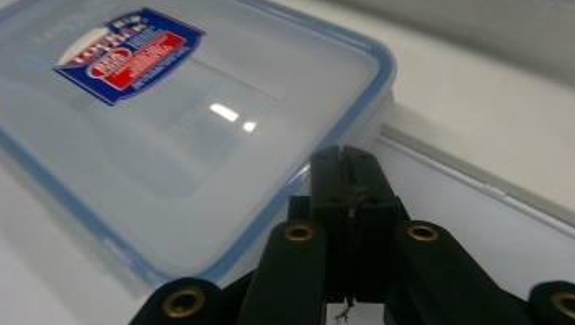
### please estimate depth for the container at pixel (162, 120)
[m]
Depth: 0.130 metres.

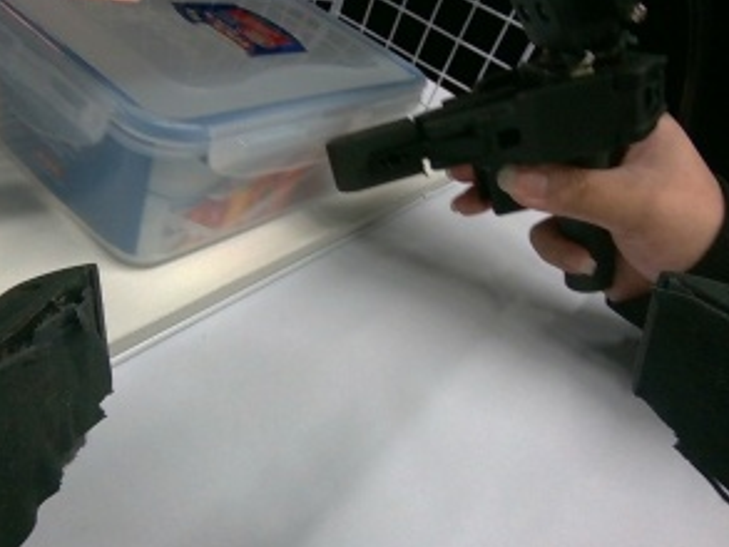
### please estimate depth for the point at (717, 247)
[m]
Depth: 0.262 metres.

